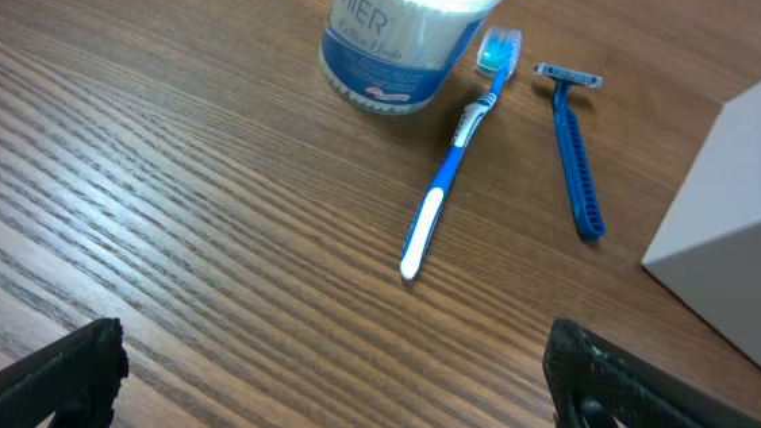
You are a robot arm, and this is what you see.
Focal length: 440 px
The blue razor near (573, 158) is the goal: which vertical direction on screen gets the round white-lidded jar near (412, 16) there?
Answer:
down
Picture-wise, does getting the round white-lidded jar near (412, 16) to the blue toothbrush near (452, 172) require moving it down or up?
Answer:
down
In the wrist camera image, does the blue razor near (573, 158) need to be moved right or left to be at the round white-lidded jar near (412, 16)?
Answer:
left
What's the horizontal direction, as seen in this image, that the blue toothbrush near (452, 172) should be moved to line up with the gripper?
Answer:
left
